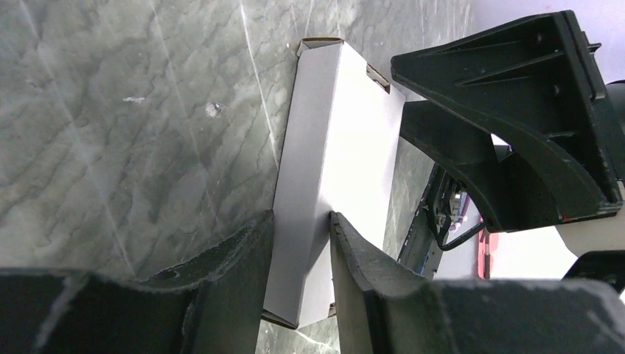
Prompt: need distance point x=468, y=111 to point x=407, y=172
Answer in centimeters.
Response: 14.2

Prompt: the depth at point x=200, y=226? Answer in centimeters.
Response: 12.4

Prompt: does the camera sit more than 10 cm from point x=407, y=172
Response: yes

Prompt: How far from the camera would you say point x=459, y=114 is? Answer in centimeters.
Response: 16.9

